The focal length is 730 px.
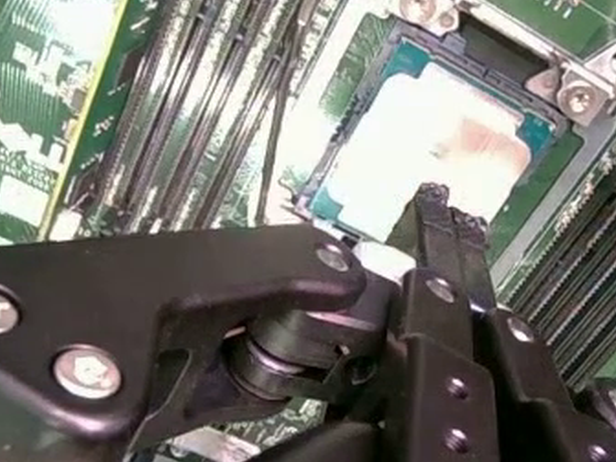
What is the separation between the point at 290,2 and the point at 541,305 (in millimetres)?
110

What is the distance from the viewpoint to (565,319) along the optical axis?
8.31 inches

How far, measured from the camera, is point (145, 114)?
0.642 ft

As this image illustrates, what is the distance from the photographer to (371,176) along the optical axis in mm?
193

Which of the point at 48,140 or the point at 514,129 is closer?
the point at 514,129

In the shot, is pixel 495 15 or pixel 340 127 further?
pixel 340 127

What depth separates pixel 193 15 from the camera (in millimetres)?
184

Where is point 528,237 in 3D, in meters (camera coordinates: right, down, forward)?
(0.062, 0.002, 0.202)

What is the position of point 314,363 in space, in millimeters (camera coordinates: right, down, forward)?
(1, 20, 111)

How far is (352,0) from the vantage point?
0.591 feet

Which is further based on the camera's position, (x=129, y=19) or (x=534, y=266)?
(x=534, y=266)

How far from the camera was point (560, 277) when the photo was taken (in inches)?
8.16

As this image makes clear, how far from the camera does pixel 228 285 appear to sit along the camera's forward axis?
0.095 m

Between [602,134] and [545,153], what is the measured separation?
1.5cm

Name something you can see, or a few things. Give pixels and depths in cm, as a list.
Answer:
- cpu [409, 160]: 18.9 cm

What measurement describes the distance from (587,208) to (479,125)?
0.041 metres

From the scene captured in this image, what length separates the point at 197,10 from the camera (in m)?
0.183
